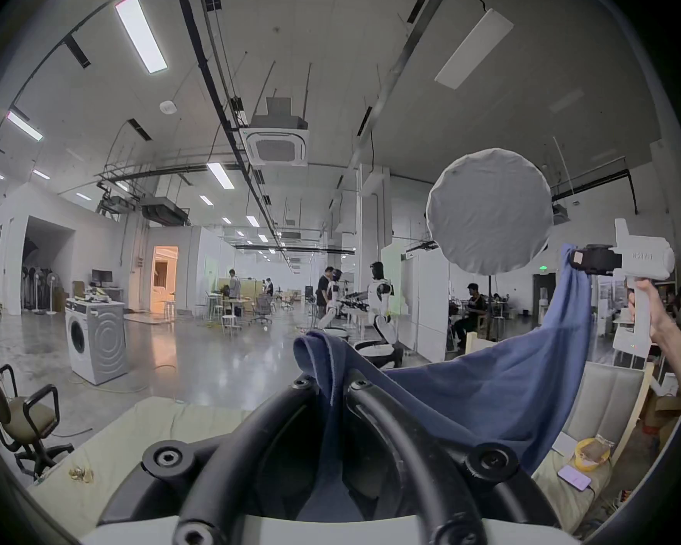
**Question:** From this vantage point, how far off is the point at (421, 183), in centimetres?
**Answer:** I'd estimate 727.5 centimetres.

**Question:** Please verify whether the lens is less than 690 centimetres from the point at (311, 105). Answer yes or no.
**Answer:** yes

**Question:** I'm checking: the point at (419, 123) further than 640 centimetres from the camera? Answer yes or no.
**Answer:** no

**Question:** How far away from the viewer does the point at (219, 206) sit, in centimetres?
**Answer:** Around 725.0 centimetres.

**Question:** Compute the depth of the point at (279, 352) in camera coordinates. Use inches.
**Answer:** I'd estimate 146.0 inches.

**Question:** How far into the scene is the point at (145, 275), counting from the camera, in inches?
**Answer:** Close to 208.8 inches.

